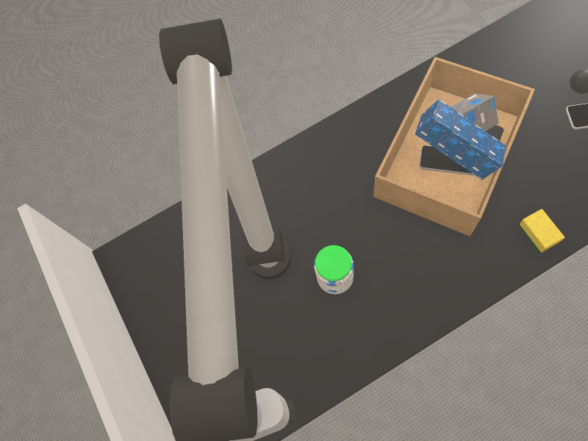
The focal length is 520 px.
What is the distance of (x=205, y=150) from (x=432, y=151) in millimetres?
847

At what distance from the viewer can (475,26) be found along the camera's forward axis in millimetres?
2553

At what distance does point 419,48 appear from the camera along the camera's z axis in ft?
8.335

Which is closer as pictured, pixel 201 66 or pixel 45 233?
pixel 201 66

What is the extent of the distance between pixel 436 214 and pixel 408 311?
0.245 meters

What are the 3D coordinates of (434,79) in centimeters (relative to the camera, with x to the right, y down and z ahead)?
(38.3, -38.5, 143.5)

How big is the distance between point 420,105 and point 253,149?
1124 mm

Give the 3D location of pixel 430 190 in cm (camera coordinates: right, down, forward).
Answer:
(35.2, -7.7, 135.4)

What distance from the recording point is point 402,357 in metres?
1.211

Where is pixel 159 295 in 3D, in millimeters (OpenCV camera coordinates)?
(-340, 189, 1330)

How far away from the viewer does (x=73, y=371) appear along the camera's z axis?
6.997 ft

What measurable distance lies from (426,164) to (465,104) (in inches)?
7.05

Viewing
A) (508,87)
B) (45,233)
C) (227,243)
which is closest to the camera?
(227,243)

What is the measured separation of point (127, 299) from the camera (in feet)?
4.378

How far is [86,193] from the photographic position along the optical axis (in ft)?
7.993

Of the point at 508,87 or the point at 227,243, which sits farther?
the point at 508,87

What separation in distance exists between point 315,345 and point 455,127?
23.55 inches

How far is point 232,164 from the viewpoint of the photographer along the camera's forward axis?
0.940m

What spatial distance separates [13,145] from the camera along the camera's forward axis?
2.583 metres

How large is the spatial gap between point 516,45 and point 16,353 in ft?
7.183

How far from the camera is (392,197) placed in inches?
51.77

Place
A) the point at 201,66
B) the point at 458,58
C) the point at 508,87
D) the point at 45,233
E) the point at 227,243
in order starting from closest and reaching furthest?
the point at 227,243
the point at 201,66
the point at 45,233
the point at 508,87
the point at 458,58
